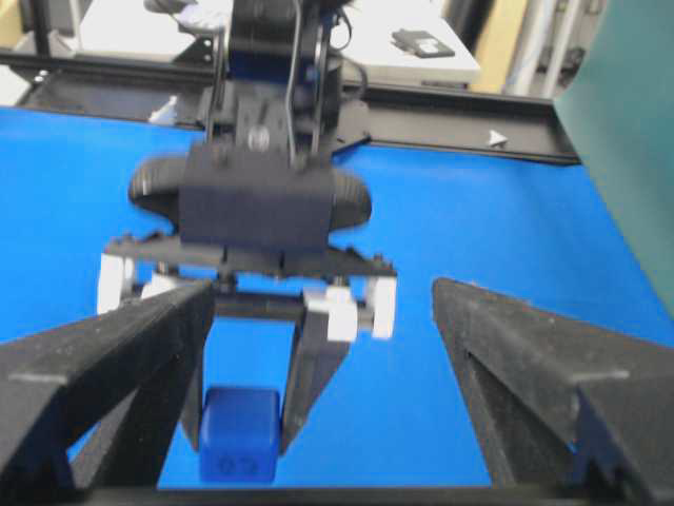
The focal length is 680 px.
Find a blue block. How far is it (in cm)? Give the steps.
Location: (225, 461)
Edge pixels: (200, 434), (279, 435)
Span in pixels = sqrt((279 - 200)^2 + (435 - 434)^2) = 79 px
Physical span ≈ 3.1 cm
Depth = focal length * physical span / span in pixels = 680 * 3.1 / 79 = 26.7 cm
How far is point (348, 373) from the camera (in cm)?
52.2
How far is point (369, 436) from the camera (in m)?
0.48
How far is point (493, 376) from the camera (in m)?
0.13
